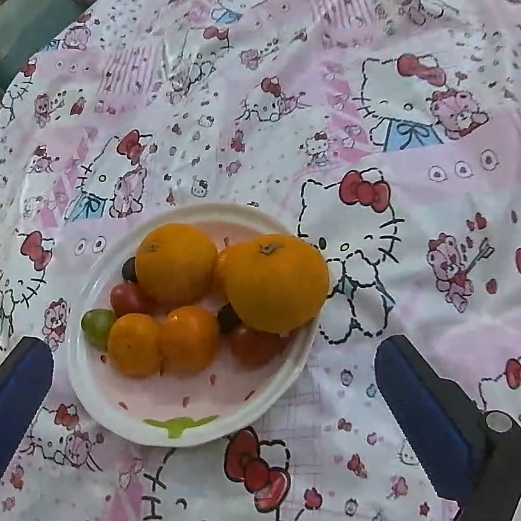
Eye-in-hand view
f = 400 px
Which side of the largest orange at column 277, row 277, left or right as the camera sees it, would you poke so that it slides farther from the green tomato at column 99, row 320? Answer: Left.
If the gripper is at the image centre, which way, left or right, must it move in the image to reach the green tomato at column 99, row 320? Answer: Left.
